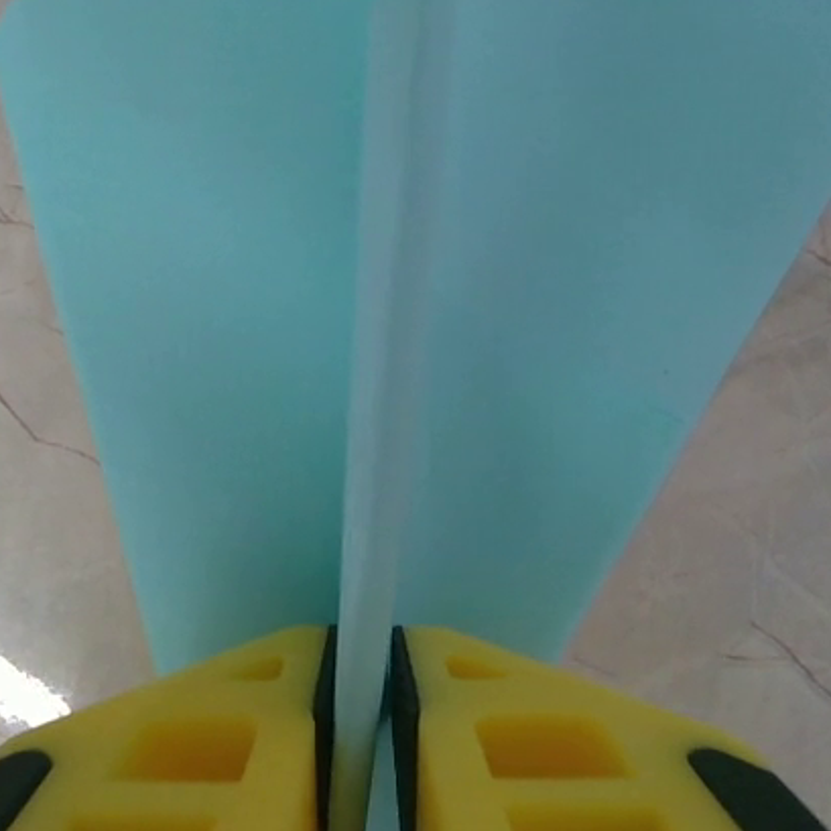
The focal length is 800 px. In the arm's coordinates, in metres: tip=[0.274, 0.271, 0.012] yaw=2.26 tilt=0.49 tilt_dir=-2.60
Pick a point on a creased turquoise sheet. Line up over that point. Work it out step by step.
Creased turquoise sheet: pixel (677, 53)
Where the gripper would land: (366, 667)
Error right in the picture ≈ 0.039 m
Error up in the picture ≈ 0.072 m
Picture right, in the arm's axes = (cos(yaw), sin(yaw)) = (cos(2.26), sin(2.26)) = (-0.636, 0.772)
Picture up, in the arm's axes = (-sin(yaw), cos(yaw)) = (-0.772, -0.636)
Move = error right × picture right + error up × picture up = 0.039 × (-0.636, 0.772) + 0.072 × (-0.772, -0.636) = (-0.080, -0.016) m
New position = tip + move = (0.274, 0.271) + (-0.080, -0.016) = (0.194, 0.255) m
Length of the move = √((-0.080)² + (-0.016)²) = 0.082 m
Lined up before moving (within 0.02 m)? 0.082 ≥ 0.02, so no
